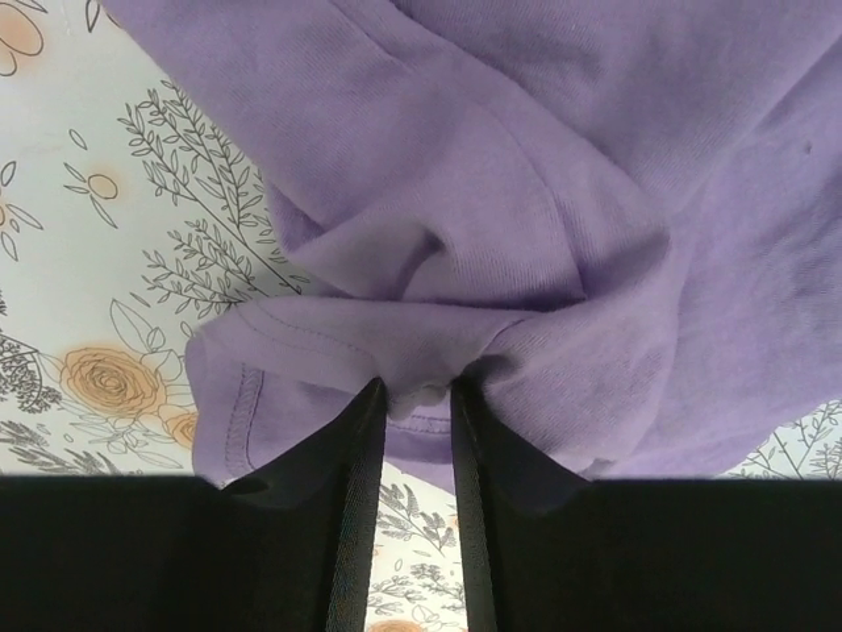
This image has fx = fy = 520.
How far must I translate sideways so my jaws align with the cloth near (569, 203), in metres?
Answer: right 0.032
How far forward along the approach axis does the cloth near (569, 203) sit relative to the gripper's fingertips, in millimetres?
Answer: 5
